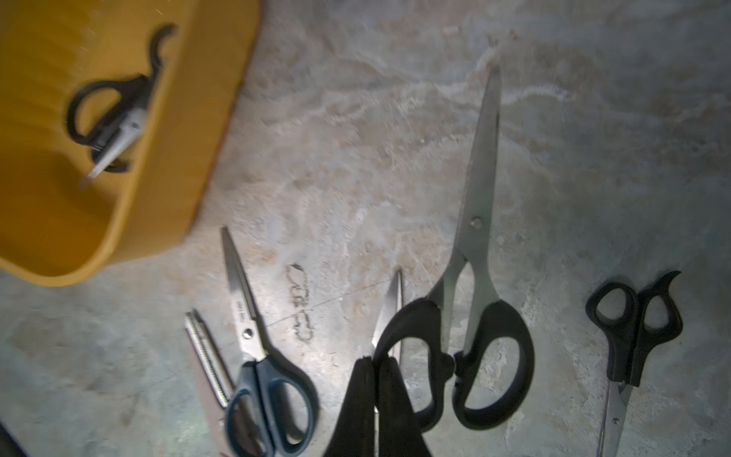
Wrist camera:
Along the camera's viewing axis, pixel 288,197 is 0.195m out.
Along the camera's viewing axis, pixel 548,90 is 0.173m out.
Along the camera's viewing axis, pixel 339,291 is 0.195m out.
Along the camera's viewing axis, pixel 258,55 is 0.197m out.
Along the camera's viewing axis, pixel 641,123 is 0.169m out.
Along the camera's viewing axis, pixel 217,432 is 0.207m out.
